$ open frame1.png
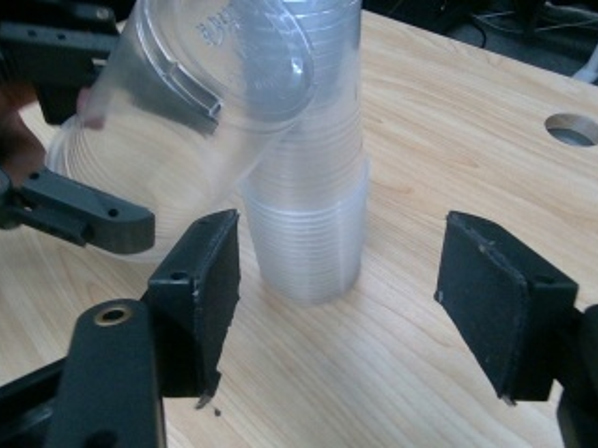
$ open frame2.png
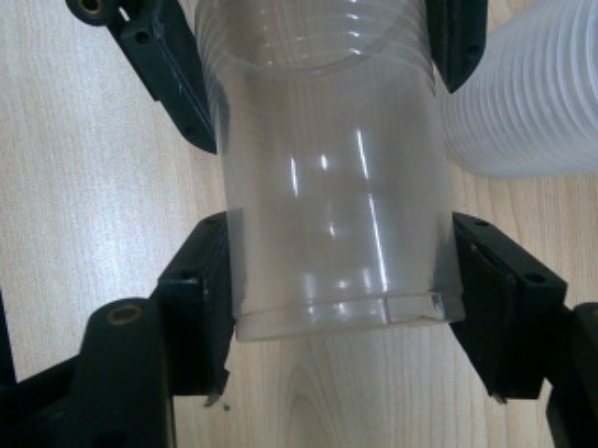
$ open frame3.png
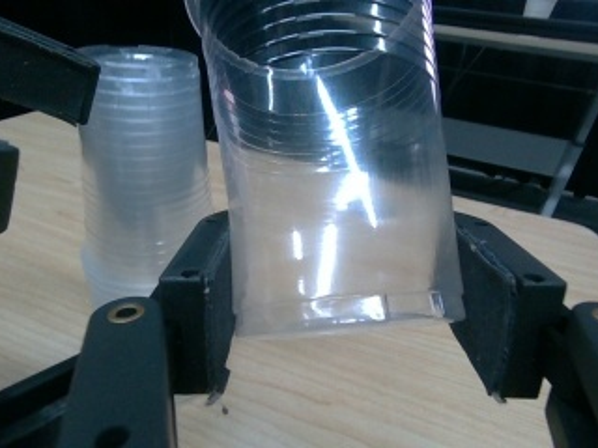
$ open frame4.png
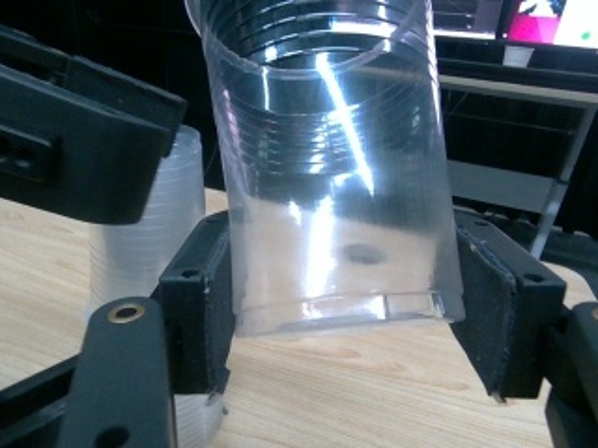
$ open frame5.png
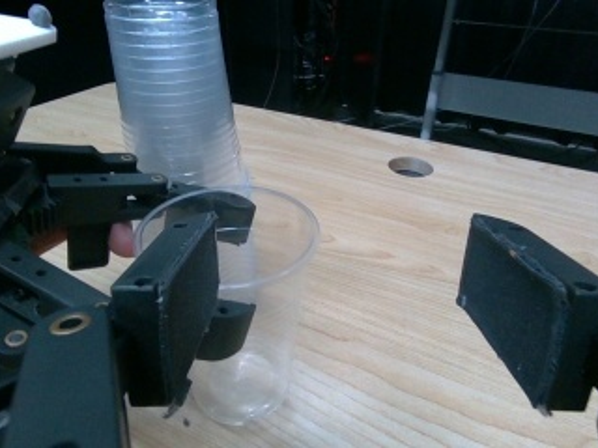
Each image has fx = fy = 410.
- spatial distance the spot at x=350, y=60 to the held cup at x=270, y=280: 86.5 inches
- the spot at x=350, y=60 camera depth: 84.0 inches
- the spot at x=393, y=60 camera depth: 82.5 inches
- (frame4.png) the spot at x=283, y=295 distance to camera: 2.9 inches
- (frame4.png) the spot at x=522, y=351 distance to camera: 2.8 inches
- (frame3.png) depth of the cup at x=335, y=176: 3.0 inches
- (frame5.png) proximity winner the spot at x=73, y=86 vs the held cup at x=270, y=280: the held cup at x=270, y=280
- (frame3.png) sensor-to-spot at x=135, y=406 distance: 1.9 inches
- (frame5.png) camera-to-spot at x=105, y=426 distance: 1.9 inches
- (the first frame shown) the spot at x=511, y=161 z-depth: 13.6 inches
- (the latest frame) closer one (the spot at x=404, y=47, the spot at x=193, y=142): the spot at x=193, y=142
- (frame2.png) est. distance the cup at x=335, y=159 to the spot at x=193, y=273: 1.3 inches
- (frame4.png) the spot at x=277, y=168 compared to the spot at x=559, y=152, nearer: the spot at x=277, y=168
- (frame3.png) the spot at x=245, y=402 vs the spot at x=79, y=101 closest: the spot at x=79, y=101
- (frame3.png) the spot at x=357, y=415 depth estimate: 9.4 inches
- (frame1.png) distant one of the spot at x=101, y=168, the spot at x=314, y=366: the spot at x=314, y=366
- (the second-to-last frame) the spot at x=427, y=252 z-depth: 3.0 inches
